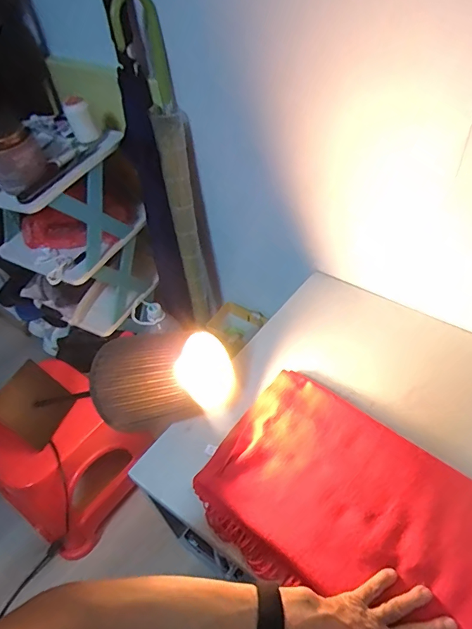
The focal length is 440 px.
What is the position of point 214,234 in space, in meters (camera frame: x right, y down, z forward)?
(-0.047, -0.173, 0.975)

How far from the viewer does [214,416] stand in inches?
24.29

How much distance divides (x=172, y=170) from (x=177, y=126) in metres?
0.07

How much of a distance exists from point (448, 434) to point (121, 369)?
46.2 centimetres

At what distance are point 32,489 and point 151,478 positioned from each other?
0.31m

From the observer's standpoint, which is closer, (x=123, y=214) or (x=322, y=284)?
(x=322, y=284)

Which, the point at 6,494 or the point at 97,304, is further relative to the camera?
the point at 97,304

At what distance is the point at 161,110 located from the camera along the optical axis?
30.16 inches

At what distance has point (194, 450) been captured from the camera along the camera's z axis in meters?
0.59

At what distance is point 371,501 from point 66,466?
55.6cm

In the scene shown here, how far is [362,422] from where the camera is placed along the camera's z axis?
0.58 metres

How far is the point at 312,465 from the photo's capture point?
0.55 meters

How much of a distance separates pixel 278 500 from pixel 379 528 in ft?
0.40

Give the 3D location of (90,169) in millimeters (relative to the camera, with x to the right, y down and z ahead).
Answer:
(-249, -245, 774)

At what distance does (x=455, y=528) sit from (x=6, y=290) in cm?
110.2

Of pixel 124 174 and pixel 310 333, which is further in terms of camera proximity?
pixel 124 174

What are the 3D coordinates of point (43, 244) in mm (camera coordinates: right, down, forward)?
(-363, -130, 846)

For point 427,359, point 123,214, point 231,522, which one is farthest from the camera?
point 123,214

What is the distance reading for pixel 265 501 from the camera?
0.52 m

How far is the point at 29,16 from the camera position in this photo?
0.79m

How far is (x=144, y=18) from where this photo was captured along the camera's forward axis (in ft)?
2.25

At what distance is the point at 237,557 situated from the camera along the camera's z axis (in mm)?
498

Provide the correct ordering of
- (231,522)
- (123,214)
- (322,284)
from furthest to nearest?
1. (123,214)
2. (322,284)
3. (231,522)
